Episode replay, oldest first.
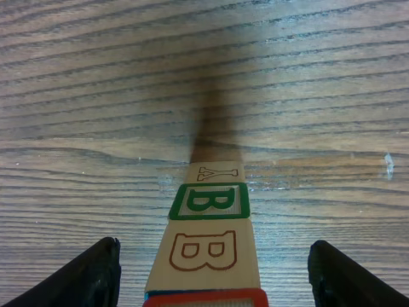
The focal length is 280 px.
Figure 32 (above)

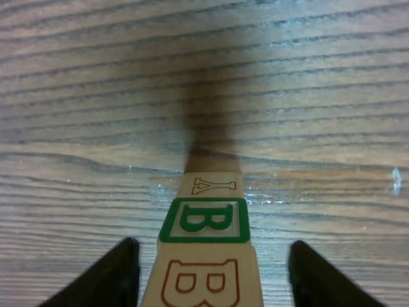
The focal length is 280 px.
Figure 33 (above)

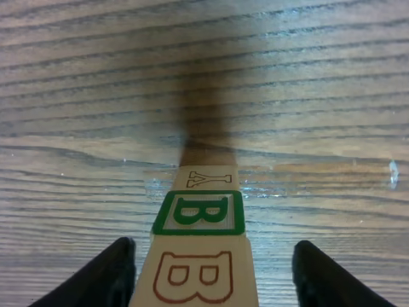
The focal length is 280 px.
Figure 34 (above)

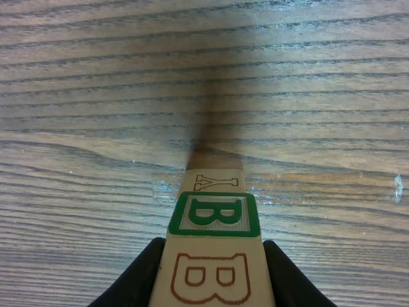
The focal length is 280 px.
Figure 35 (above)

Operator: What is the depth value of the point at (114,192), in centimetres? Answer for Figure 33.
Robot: 15.0
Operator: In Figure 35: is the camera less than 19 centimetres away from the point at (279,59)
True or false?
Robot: True
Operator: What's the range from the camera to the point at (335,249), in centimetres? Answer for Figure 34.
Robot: 15.4
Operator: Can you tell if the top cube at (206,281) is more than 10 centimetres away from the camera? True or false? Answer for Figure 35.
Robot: False
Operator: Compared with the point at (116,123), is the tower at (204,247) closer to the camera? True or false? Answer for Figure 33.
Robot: True
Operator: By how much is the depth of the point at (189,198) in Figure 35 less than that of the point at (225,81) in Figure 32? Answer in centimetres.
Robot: 3.2
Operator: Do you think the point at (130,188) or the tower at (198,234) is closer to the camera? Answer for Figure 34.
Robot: tower at (198,234)
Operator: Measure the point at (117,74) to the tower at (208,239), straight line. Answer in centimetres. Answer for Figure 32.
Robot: 9.8
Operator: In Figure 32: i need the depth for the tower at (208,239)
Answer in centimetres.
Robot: 8.4
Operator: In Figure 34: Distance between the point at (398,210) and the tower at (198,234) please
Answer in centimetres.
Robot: 12.3
